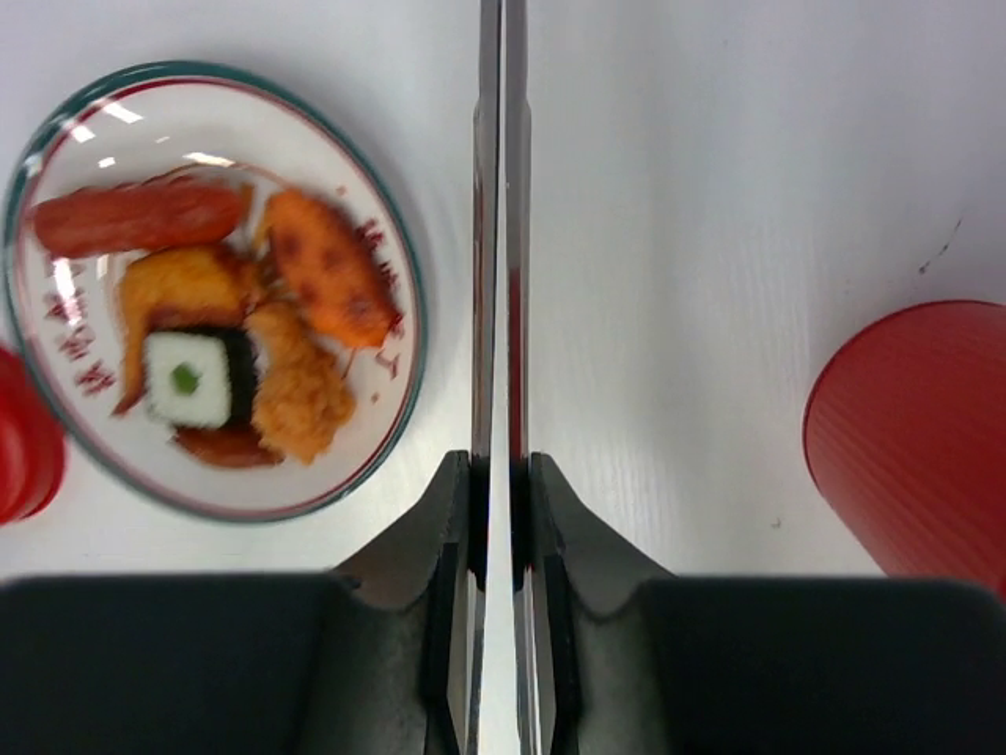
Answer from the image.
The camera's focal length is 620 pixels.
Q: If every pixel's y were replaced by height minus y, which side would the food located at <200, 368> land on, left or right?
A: left
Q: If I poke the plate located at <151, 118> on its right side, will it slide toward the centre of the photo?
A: no
